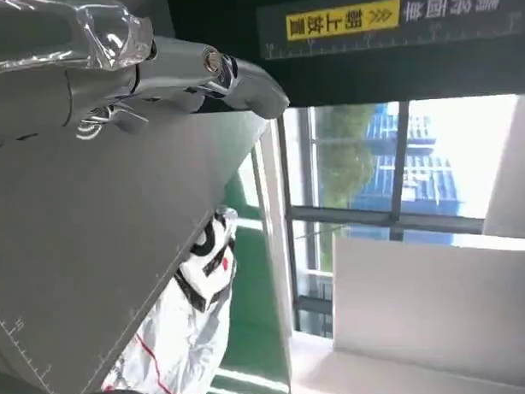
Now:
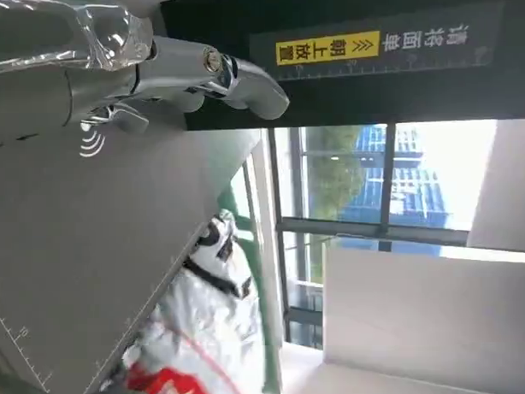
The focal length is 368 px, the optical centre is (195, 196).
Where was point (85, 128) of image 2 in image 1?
hidden
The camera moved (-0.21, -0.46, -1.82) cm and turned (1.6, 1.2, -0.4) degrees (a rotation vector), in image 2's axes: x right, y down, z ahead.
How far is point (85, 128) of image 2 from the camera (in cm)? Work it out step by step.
Same point in image 1: hidden, so can't triangulate
Depth by eye: about 30.5 cm
